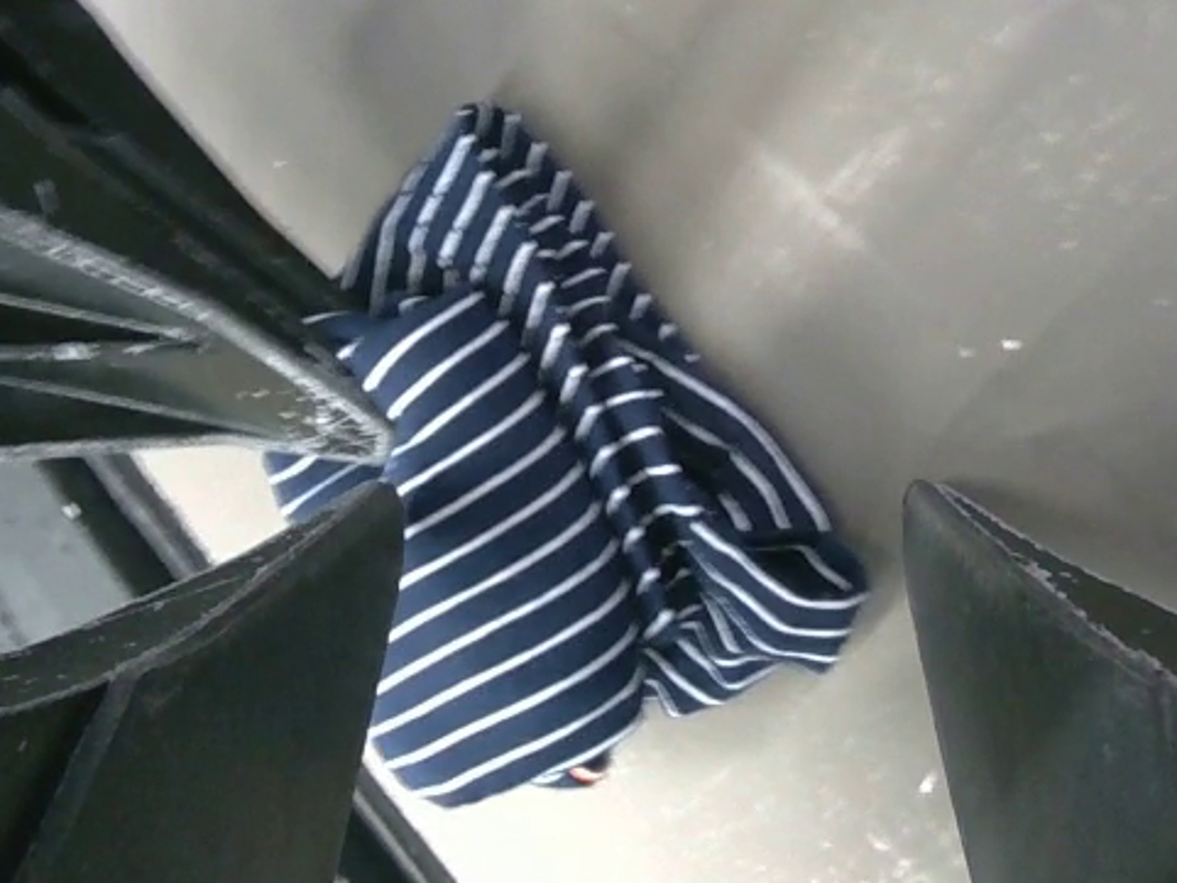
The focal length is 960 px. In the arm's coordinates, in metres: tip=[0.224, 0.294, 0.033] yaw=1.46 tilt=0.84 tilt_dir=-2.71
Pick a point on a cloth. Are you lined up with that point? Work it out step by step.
Cloth: pixel (620, 544)
Spot straight below the gripper: (666, 498)
Offset right in the picture ≈ -0.007 m
Offset up in the picture ≈ -0.008 m
Picture right, in the arm's axes = (cos(yaw), sin(yaw)) = (cos(1.46), sin(1.46)) = (0.111, 0.994)
Picture up, in the arm's axes = (-sin(yaw), cos(yaw)) = (-0.994, 0.111)
Move = offset right * picture right + offset up * picture up = -0.007 * (0.111, 0.994) + (-0.008) * (-0.994, 0.111) = (0.007, -0.008) m
New position = tip + move = (0.224, 0.294) + (0.007, -0.008) = (0.231, 0.286) m
Length of the move = sqrt(0.007^2 + (-0.008)^2) = 0.011 m
Lined up (within 0.02 m)? 0.011 < 0.02, so yes
